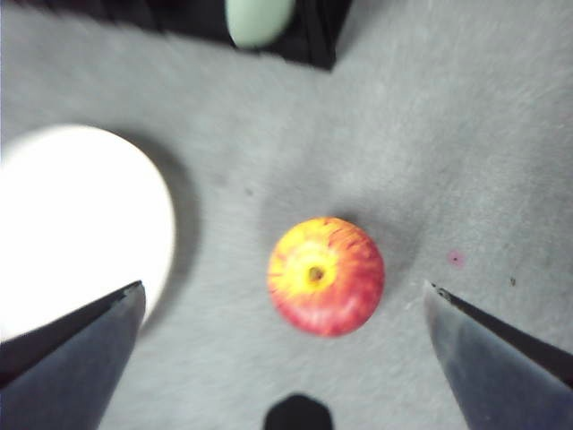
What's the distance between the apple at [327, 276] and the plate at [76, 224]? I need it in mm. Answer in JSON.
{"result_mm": 229}
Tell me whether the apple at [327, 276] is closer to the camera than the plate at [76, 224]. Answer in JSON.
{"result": true}
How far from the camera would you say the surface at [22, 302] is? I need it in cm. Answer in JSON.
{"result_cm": 32.9}
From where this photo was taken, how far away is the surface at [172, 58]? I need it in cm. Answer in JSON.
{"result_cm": 36.4}
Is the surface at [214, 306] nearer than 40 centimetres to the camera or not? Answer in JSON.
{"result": true}
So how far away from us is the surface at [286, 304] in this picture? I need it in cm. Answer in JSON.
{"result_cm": 23.3}
